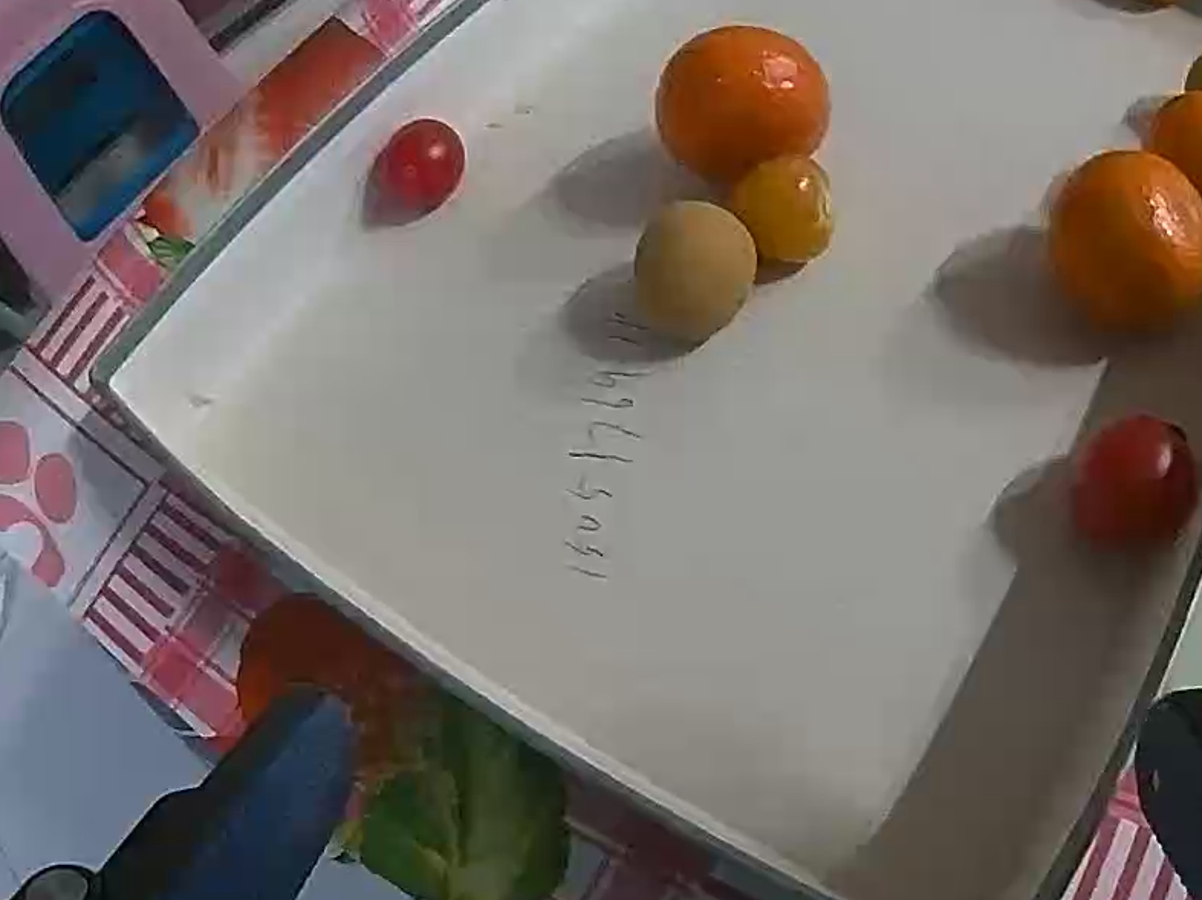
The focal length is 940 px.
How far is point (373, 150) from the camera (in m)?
0.224
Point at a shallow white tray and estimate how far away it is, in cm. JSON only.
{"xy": [777, 579], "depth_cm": 17.3}
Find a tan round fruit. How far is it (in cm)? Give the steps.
Position in the image: (693, 249)
Opposite edges: (659, 329), (726, 210)
Apparent span = sqrt((726 - 659)^2 + (329 - 210)^2) = 137 px
Real span: about 2.8 cm
Depth = focal length * real span / apparent span = 940 * 2.8 / 137 = 19.2 cm
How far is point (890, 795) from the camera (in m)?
0.151
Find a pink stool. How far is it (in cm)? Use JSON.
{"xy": [72, 83], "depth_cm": 78.5}
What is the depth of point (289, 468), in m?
0.196
